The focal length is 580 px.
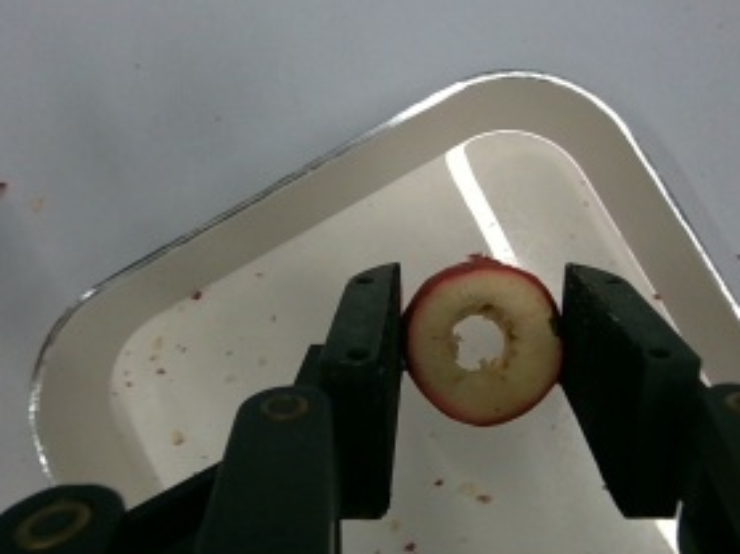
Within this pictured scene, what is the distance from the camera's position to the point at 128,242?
0.16m

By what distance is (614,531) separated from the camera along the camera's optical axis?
5.18 inches

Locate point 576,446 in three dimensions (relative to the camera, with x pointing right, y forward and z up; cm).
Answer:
(5.0, 13.4, -4.1)

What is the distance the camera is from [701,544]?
0.195 ft

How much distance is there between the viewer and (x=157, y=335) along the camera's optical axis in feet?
0.50

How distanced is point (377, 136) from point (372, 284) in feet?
0.17

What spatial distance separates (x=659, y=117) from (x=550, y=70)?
3.1cm

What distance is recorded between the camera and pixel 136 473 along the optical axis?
0.15 metres

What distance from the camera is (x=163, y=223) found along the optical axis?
0.516 ft

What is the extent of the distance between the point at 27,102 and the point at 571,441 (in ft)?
0.55

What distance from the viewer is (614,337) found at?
0.238 ft

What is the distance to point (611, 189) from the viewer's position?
0.438 ft

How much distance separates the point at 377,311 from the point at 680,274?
83mm

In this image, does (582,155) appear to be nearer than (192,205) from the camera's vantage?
Yes

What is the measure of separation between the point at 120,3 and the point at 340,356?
141 mm

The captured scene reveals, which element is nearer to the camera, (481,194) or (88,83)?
(481,194)

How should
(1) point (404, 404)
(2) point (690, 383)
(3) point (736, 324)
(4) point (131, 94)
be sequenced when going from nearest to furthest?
(2) point (690, 383), (3) point (736, 324), (1) point (404, 404), (4) point (131, 94)

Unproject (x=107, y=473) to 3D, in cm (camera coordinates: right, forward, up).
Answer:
(-6.2, 14.5, -4.7)

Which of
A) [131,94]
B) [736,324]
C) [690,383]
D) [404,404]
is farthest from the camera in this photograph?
[131,94]

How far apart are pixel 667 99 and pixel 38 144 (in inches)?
6.55

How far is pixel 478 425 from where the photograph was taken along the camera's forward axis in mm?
83

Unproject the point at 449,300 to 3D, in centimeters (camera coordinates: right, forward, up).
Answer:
(1.2, 8.3, -0.3)

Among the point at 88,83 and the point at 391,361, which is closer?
the point at 391,361
